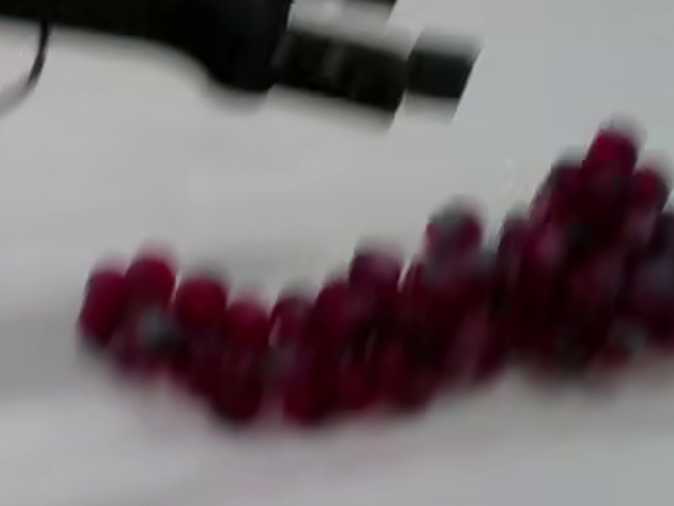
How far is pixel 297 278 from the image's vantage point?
0.467 m

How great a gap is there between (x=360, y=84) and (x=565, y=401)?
16.4 cm

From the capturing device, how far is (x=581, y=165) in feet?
1.427

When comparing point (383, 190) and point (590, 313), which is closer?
point (590, 313)

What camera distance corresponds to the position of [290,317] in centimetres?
39.7

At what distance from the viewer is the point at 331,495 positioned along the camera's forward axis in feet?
1.264

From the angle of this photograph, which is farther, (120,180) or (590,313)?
(120,180)

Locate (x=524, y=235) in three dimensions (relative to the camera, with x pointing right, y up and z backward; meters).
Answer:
(0.066, 0.006, -0.417)

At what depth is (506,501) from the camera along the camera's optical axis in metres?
0.394

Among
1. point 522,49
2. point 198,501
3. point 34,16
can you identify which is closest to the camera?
point 34,16

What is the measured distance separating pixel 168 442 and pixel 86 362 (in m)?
0.047

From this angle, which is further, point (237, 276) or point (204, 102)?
point (204, 102)

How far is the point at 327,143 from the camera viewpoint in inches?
21.41

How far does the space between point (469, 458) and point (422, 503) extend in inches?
1.07

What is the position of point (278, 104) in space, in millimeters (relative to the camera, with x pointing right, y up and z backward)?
(-28, 71, -564)

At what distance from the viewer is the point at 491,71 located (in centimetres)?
61.6

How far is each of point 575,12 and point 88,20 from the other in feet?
1.433

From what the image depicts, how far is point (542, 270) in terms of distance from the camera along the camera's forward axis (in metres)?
0.409

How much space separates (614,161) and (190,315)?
162 mm

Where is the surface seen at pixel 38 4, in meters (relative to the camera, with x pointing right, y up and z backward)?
(-0.076, 0.063, -0.298)

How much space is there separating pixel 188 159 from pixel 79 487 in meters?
0.185

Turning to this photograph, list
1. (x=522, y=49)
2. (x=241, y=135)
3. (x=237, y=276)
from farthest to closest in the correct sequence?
(x=522, y=49) > (x=241, y=135) > (x=237, y=276)

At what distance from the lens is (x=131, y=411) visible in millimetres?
402
